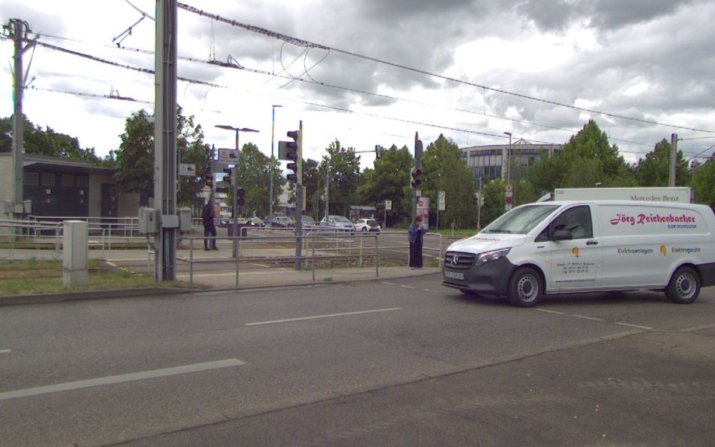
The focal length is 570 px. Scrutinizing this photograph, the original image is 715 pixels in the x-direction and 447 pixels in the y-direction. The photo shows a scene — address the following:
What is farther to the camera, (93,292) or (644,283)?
(644,283)

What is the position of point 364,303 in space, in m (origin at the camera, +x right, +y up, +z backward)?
(0.10, -1.27, -9.61)

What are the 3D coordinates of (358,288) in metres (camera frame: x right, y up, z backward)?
(0.00, -1.22, -11.29)

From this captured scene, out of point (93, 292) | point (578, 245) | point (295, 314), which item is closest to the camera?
point (295, 314)

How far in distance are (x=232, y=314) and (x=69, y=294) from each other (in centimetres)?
329

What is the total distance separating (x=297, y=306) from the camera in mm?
9117

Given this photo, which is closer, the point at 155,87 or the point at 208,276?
the point at 155,87

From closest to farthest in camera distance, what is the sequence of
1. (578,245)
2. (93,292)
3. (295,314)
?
(295,314), (93,292), (578,245)

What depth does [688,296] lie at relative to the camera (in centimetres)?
1182

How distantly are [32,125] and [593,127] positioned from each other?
198 feet

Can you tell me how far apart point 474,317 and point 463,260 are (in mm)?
2920

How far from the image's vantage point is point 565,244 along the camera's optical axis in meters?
10.8

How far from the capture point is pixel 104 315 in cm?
769

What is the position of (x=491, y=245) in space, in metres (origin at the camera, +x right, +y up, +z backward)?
(2.38, -0.39, -10.73)

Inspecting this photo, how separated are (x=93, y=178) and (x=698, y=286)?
2947cm

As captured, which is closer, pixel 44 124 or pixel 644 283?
pixel 644 283

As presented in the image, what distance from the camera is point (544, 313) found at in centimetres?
931

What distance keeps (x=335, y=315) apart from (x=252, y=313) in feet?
4.04

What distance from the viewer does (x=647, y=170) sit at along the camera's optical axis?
72076 millimetres

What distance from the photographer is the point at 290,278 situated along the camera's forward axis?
12.4m

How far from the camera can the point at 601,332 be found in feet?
23.6

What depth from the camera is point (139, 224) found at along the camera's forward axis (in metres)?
11.2

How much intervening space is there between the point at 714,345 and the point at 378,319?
3861mm
